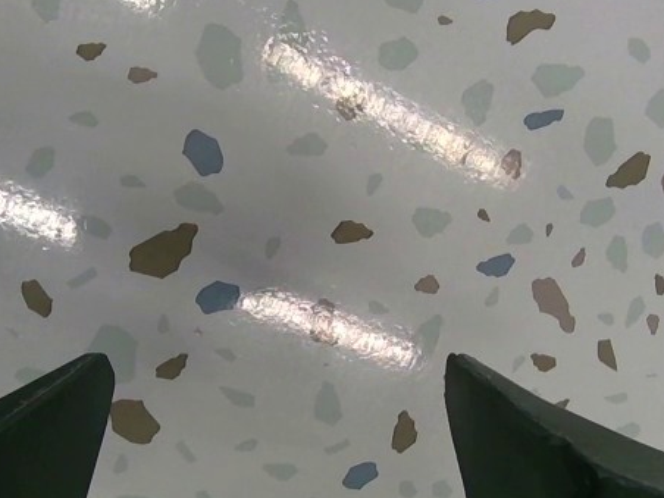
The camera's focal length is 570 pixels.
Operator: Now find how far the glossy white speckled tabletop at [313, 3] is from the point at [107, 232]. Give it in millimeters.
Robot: Around 102 millimeters.
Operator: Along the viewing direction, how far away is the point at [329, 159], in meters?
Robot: Around 0.202 meters.
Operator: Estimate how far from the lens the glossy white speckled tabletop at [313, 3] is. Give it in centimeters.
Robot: Around 18.9 centimeters.
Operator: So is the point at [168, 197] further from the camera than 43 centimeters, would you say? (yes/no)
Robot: No.
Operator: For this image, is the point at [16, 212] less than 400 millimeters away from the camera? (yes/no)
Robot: Yes.
